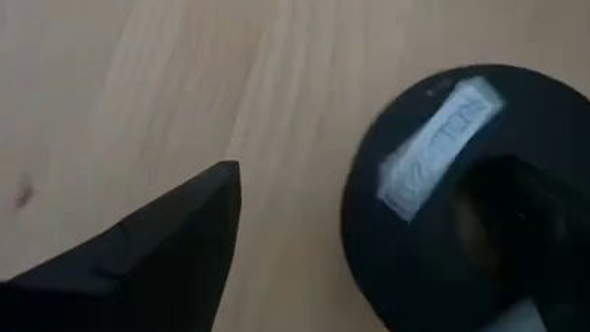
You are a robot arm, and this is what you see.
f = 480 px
Query: To get my fingers lined up with the small round black spool at column 432, row 294, which way and how far do I move sideways, in cm? Count left as positive.
Result: -1.2
Query: For this image, determine the depth of the small round black spool at column 432, row 294. (in cm)
Result: 10.1
